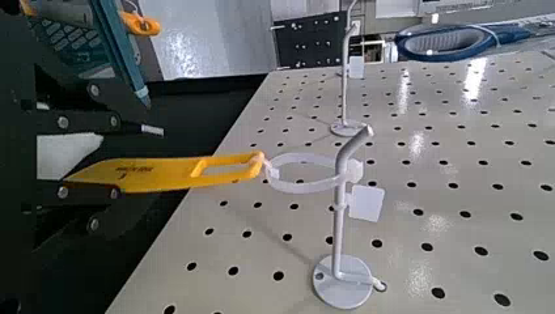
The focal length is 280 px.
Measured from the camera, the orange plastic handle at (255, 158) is 11.6 cm away.
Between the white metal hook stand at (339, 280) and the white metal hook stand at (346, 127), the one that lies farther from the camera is the white metal hook stand at (346, 127).
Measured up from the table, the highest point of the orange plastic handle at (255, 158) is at 8.8 cm.
